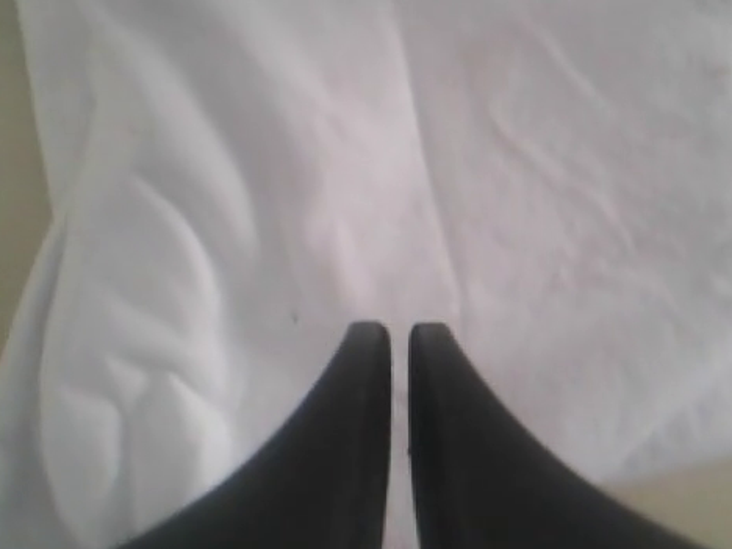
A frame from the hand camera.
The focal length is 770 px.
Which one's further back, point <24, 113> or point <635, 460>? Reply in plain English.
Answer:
point <635, 460>
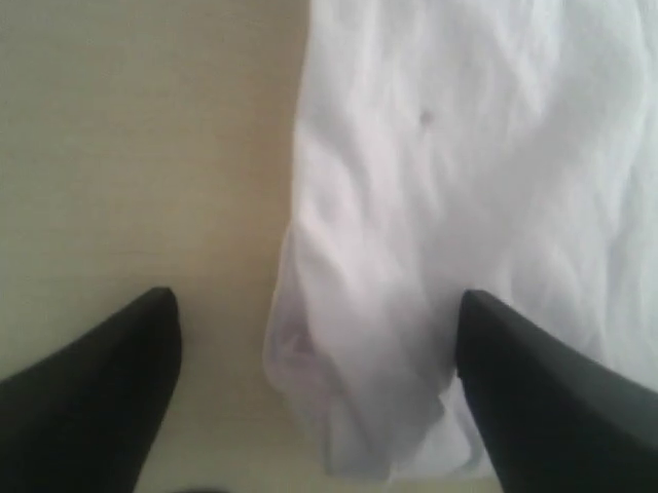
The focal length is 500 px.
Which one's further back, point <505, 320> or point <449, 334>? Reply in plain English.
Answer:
point <449, 334>
